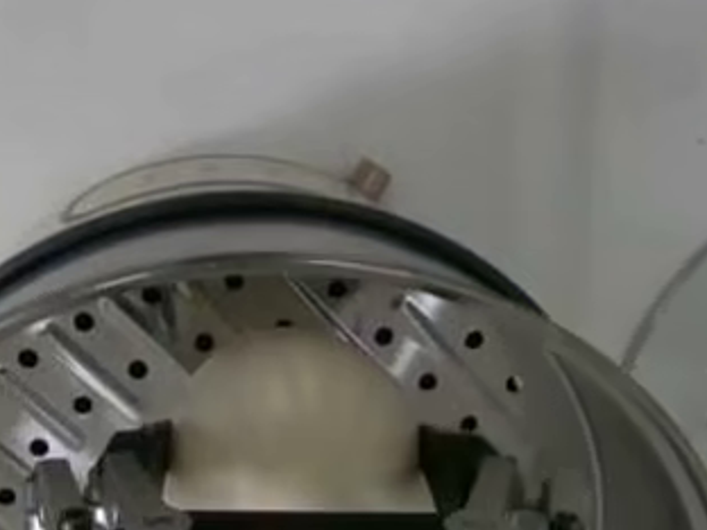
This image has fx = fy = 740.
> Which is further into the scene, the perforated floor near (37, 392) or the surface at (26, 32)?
The surface at (26, 32).
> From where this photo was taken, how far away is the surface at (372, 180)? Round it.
40 cm.
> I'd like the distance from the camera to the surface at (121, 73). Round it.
36 cm.
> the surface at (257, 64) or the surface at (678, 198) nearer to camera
The surface at (257, 64).
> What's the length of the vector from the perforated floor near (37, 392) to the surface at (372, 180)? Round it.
22 cm.
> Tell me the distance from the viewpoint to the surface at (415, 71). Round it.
40 cm.
